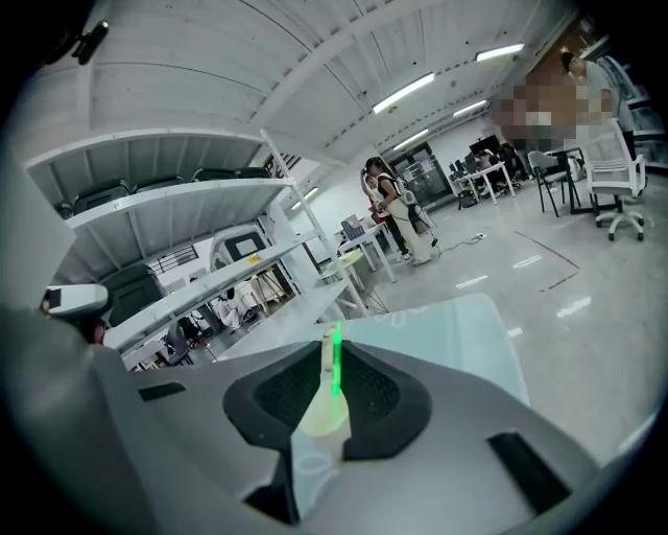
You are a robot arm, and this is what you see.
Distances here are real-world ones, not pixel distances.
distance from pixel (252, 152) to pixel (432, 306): 5.0 feet
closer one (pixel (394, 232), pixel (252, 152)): pixel (252, 152)
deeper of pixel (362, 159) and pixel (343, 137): pixel (362, 159)
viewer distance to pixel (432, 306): 1.1 feet
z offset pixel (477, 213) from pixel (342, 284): 4.4 feet
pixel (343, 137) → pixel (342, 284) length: 11.4 feet
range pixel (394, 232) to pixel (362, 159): 8.5 feet
